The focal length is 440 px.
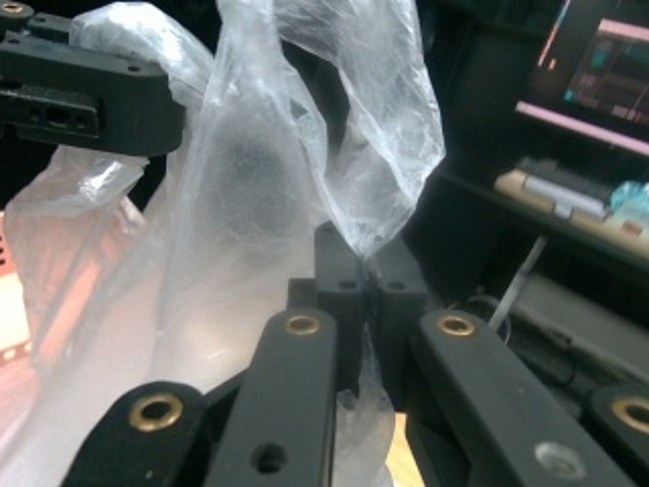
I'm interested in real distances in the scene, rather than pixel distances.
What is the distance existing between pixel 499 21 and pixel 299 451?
180.4 centimetres

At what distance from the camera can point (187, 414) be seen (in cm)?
5.7

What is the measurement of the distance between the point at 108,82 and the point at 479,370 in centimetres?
13.4

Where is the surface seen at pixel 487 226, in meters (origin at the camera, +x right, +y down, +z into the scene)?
(0.611, -0.065, 1.660)

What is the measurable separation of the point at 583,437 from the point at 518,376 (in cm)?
1.2

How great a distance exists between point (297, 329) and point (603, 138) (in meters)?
1.50

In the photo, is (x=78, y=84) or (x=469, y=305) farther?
(x=469, y=305)

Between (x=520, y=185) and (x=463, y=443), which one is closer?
(x=463, y=443)

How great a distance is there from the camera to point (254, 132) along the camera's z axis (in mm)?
119

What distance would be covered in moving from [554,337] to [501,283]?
51.9 cm

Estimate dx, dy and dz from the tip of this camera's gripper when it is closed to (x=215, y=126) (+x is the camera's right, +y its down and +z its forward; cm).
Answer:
(-3.8, -4.1, 1.1)

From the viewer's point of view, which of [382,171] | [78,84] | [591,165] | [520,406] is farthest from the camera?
[591,165]

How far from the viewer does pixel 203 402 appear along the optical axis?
0.06 meters

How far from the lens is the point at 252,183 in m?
0.13

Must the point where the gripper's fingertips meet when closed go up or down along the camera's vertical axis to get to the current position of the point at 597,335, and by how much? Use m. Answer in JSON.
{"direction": "down", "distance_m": 0.301}

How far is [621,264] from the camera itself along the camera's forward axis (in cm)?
88.6

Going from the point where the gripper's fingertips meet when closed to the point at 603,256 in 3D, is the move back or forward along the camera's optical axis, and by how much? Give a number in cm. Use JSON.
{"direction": "forward", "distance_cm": 78.9}

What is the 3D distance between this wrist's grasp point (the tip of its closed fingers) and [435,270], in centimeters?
187.3

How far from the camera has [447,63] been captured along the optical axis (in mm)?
1766

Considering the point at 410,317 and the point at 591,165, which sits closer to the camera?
the point at 410,317

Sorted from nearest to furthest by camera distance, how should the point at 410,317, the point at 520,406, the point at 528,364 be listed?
the point at 520,406
the point at 410,317
the point at 528,364

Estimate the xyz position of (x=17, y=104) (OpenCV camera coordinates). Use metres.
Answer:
(-0.094, -0.042, 0.131)

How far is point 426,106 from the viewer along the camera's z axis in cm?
10.1

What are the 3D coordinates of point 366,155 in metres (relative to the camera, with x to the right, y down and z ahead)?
(0.010, -0.021, 0.105)

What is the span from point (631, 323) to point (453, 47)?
1.18 m

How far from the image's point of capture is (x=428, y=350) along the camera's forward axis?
70 millimetres

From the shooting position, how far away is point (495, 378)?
2.42 inches
